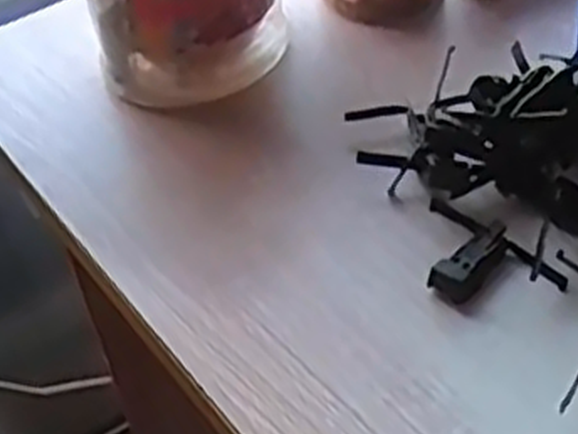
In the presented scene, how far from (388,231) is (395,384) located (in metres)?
0.096

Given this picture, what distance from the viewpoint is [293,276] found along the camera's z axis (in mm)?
502

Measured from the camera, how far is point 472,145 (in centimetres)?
51.1

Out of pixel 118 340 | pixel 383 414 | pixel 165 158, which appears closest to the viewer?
pixel 383 414

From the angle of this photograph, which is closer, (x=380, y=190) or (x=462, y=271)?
(x=462, y=271)

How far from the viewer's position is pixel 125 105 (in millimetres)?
604

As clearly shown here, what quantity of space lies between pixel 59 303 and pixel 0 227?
0.162 metres

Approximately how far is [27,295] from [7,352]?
0.307 feet

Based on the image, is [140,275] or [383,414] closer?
[383,414]

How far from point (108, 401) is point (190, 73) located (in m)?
0.743

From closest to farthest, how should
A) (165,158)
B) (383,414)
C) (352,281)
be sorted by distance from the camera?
1. (383,414)
2. (352,281)
3. (165,158)

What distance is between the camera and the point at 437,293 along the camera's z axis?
1.562ft

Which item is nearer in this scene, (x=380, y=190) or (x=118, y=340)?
(x=380, y=190)

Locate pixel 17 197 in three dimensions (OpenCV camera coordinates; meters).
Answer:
(-0.301, -0.022, 1.140)

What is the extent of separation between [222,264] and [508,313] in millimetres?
147

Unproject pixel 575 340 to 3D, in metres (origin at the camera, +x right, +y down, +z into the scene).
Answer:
(0.130, 0.056, 0.441)

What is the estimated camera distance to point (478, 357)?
452 mm

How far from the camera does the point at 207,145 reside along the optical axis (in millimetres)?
577

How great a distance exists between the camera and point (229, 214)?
0.537 metres

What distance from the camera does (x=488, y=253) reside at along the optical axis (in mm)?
477

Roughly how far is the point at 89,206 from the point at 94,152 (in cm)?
4.5

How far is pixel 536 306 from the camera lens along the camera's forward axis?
46.6 cm

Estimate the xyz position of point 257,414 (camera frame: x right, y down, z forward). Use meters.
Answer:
(-0.013, 0.087, 0.442)
